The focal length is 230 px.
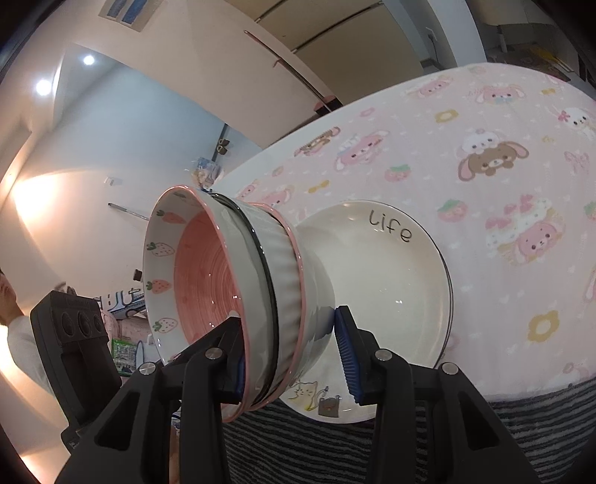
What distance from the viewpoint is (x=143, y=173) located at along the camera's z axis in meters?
2.14

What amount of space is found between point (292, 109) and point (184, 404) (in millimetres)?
1885

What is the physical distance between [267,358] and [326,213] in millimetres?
179

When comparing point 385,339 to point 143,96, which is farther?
point 143,96

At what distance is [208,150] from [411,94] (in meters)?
3.36

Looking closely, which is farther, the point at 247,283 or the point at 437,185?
the point at 437,185

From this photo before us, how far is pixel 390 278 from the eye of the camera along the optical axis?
203 mm

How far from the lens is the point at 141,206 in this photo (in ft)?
6.84

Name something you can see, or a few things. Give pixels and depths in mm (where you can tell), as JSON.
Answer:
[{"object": "white ribbed bowl", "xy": [287, 261], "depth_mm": 95}, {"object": "person", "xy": [11, 305]}]

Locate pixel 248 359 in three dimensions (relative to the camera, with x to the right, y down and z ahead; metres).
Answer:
(-0.017, 0.038, 0.072)

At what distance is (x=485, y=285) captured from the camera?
0.15m

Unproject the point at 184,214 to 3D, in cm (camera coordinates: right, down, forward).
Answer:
(-7.4, -2.4, 13.6)

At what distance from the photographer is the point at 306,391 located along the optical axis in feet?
0.62

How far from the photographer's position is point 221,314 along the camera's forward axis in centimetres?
15.8

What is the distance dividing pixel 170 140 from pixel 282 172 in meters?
2.99

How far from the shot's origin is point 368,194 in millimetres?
263

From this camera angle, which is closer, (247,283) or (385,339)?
(247,283)

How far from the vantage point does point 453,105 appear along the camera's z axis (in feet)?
0.68
